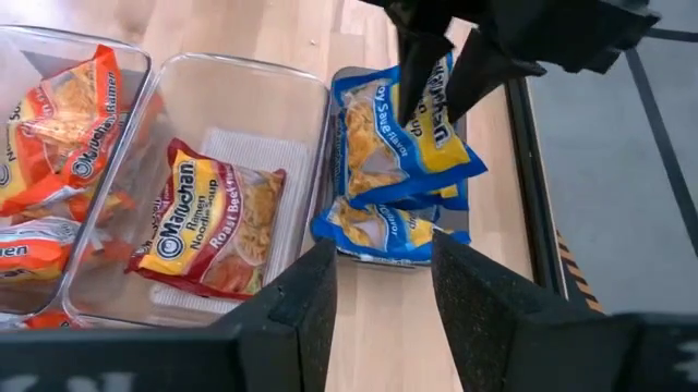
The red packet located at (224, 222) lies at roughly 0.32 metres from the camera.
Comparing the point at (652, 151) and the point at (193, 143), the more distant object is the point at (652, 151).
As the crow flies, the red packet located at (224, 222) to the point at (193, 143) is 0.13 metres.
